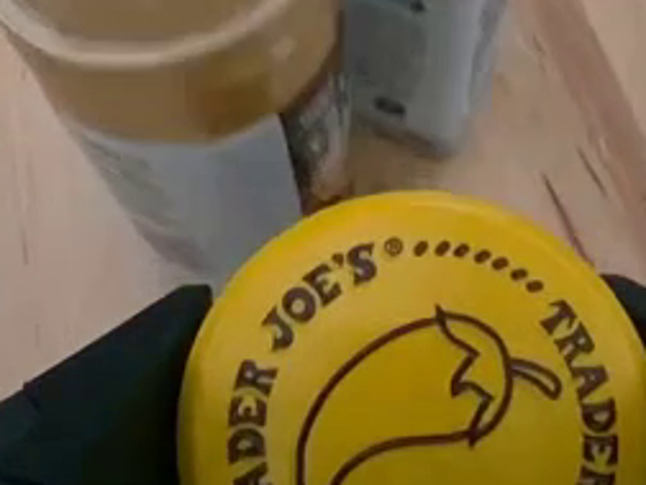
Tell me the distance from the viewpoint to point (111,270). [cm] approximately 22.8 cm
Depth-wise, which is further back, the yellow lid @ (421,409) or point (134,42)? point (134,42)
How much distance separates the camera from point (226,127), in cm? approximately 13.6 cm
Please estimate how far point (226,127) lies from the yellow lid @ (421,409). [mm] approximately 73 mm
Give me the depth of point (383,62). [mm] approximately 191 mm
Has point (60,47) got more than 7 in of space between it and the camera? no
